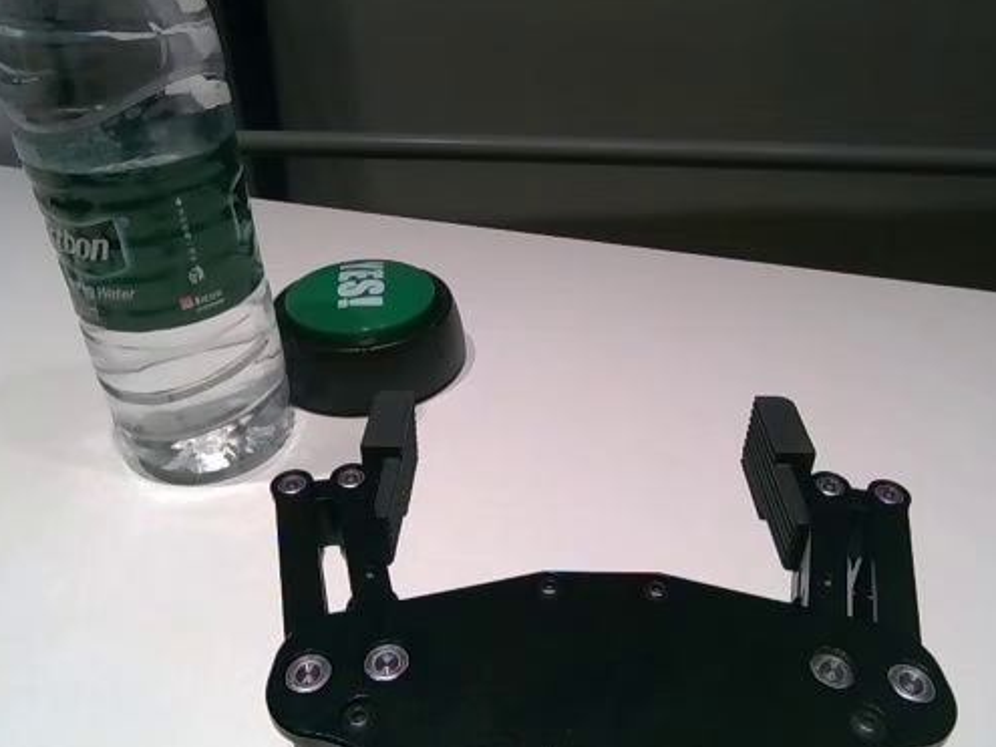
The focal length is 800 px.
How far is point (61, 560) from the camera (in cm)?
25.7
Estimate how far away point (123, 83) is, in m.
0.22
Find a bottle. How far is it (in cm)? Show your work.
Location: (97, 33)
Endpoints: (29, 176), (233, 114)
Size in the image = √((233 − 29)² + (176 − 114)²) = 213 px
Actual size ≈ 6.0 cm
Distance from the camera = focal length × actual size ÷ size in the image = 800 × 6.0 ÷ 213 = 22.5 cm
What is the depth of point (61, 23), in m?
0.21
